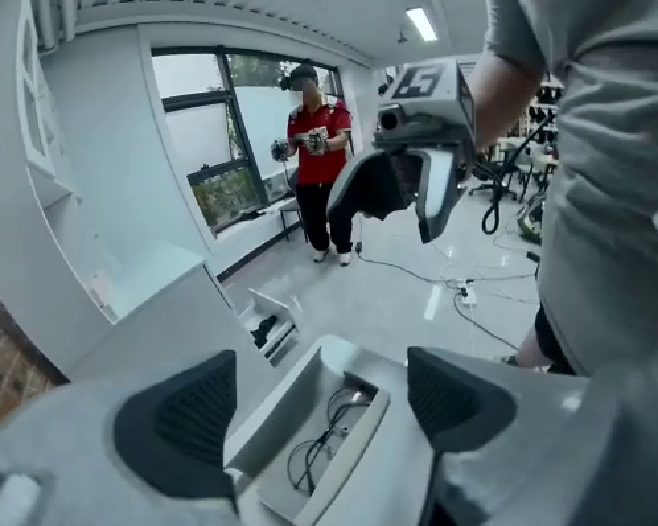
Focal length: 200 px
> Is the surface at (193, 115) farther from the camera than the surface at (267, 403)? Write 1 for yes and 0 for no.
1
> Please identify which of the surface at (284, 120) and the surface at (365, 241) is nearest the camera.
the surface at (365, 241)
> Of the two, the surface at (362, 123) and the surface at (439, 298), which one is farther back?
the surface at (362, 123)
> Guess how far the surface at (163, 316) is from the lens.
0.53 m
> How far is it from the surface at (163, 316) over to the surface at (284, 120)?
3.01 m
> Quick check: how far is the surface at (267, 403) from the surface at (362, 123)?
4.73 m
